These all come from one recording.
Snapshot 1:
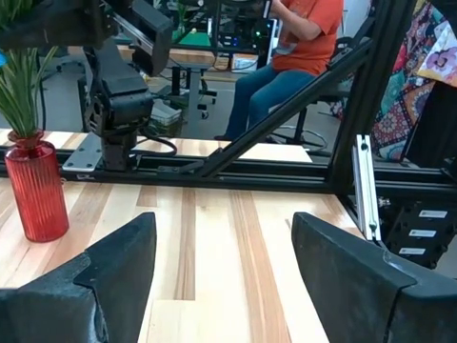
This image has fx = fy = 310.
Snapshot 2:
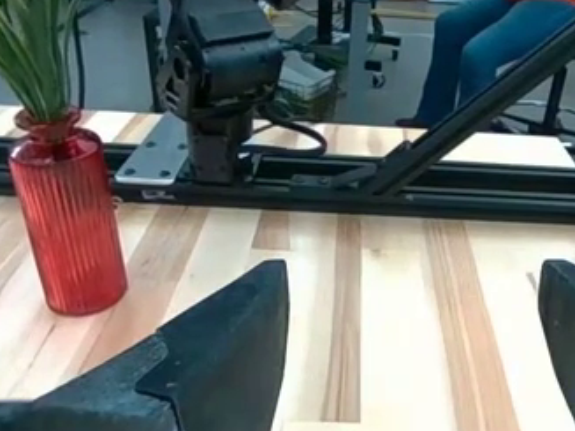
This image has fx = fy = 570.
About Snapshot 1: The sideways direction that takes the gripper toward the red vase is left.
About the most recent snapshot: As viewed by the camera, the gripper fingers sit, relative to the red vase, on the right.
